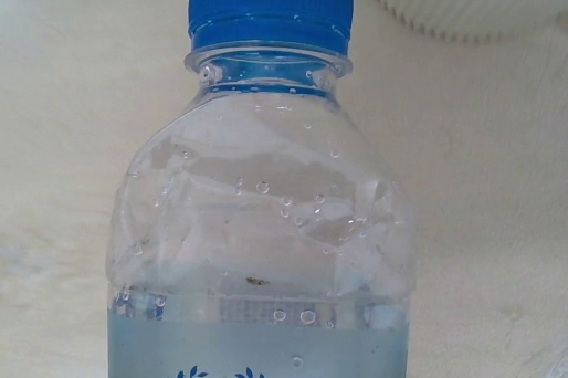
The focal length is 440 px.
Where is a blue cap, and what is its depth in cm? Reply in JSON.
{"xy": [313, 17], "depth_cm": 7.6}
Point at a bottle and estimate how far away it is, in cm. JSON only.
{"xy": [261, 253], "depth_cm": 7.4}
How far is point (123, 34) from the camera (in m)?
0.201
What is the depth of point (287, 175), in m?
0.077
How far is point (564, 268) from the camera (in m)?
0.184
